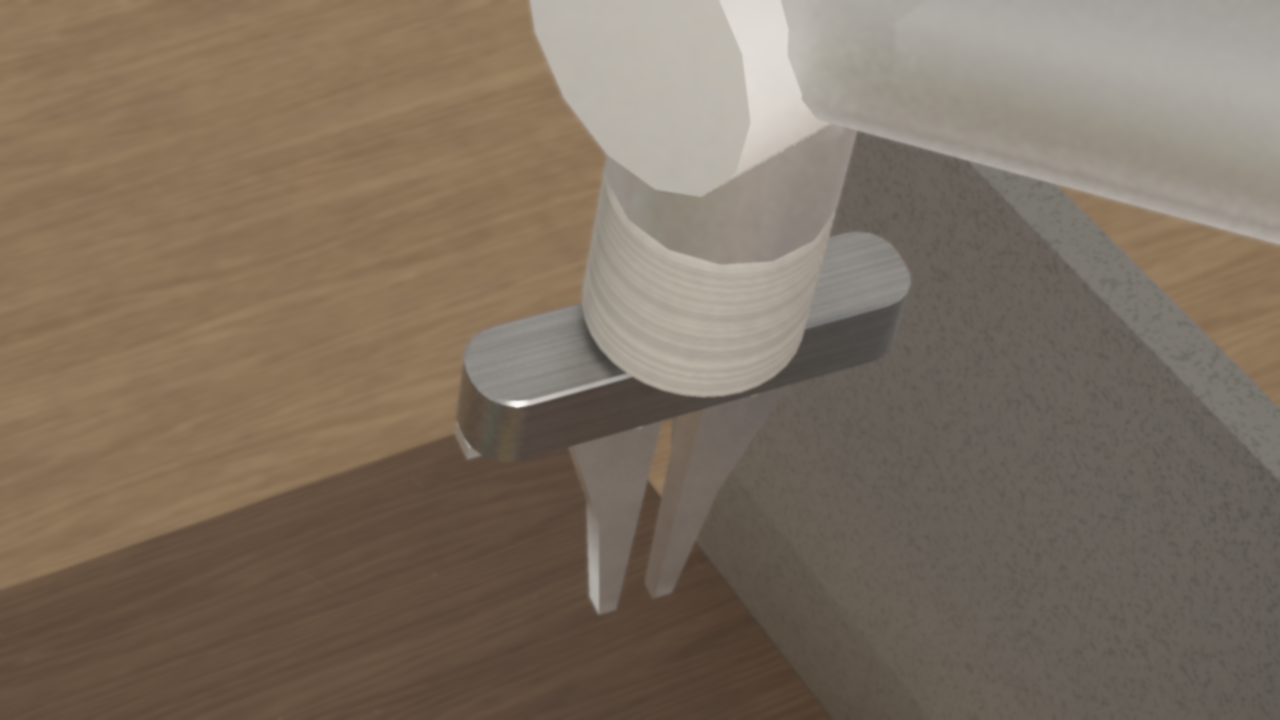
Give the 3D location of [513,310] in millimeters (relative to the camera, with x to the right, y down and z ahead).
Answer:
(-106, -42, 2776)

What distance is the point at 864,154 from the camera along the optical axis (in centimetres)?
120.2

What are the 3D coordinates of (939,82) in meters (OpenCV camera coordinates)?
(0.062, -0.057, 0.684)

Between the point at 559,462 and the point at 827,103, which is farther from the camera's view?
the point at 559,462

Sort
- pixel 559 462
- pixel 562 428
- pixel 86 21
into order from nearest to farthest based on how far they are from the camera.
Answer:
pixel 562 428
pixel 559 462
pixel 86 21

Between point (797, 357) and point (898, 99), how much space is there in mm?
180

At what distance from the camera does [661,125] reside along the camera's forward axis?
74.4 cm

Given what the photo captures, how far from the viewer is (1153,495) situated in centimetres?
109.0

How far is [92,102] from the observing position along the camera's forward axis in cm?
298.1

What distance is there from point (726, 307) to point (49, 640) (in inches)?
21.49

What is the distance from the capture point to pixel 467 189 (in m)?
2.90

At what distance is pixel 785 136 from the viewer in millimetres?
734

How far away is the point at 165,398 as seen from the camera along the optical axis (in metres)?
2.69

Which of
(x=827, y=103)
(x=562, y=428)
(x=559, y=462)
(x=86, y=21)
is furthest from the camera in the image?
(x=86, y=21)

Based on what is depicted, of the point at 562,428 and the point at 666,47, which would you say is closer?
the point at 666,47

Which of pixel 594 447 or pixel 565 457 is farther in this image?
pixel 565 457

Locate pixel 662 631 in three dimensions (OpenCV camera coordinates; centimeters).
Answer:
(0.9, 10.6, 128.7)

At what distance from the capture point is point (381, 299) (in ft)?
9.13

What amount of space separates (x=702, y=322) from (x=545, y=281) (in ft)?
6.55

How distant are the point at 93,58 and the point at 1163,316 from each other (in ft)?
6.84

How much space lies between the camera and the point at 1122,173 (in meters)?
0.66

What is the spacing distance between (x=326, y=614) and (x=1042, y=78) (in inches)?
26.76

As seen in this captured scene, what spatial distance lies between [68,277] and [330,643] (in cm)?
157.3
